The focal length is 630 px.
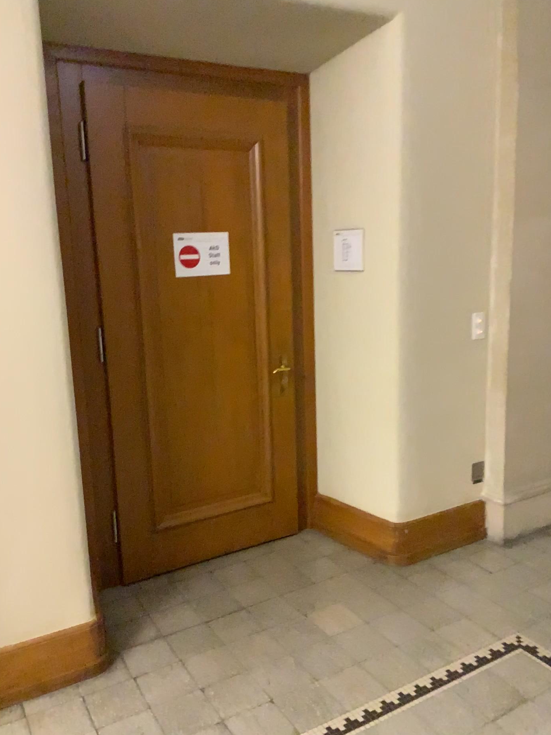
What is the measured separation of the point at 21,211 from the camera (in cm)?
221

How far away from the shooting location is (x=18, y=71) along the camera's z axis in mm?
2158

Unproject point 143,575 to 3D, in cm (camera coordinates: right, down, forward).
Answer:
(-67, 106, 323)

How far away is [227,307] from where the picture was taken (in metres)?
3.28

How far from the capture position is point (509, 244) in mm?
3277

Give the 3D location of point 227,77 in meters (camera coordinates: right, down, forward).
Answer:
(-0.24, -1.42, 3.09)

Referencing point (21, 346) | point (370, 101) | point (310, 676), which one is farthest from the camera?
point (370, 101)

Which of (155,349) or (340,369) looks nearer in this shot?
(155,349)

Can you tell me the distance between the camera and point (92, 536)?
10.1 feet

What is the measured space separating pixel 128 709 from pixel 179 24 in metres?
2.71

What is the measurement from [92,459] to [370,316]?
5.07 feet

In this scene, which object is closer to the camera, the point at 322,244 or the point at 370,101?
the point at 370,101

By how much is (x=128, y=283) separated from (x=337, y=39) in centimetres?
152

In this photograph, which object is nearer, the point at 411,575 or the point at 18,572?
the point at 18,572

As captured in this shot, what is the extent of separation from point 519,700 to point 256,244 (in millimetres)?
2330

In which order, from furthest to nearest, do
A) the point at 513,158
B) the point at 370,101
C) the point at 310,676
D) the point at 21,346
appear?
1. the point at 513,158
2. the point at 370,101
3. the point at 310,676
4. the point at 21,346

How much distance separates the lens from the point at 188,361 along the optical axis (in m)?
3.21

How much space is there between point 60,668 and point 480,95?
3241 millimetres

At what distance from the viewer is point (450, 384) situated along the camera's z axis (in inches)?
133

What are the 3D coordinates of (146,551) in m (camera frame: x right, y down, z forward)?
(-0.66, 0.94, 3.24)

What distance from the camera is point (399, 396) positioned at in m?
3.21

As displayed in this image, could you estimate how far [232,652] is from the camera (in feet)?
8.63

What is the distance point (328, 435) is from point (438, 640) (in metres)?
1.29
